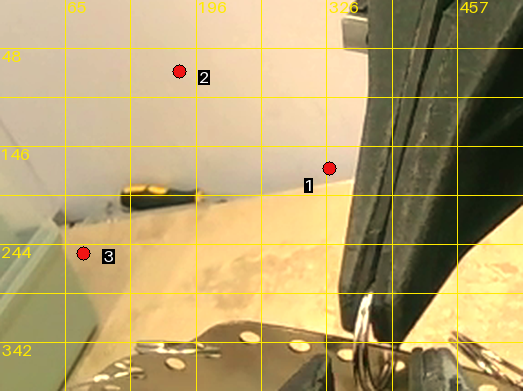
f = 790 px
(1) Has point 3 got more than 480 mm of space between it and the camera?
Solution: Yes.
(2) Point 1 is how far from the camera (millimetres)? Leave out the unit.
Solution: 909
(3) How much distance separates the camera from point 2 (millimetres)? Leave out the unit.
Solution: 892
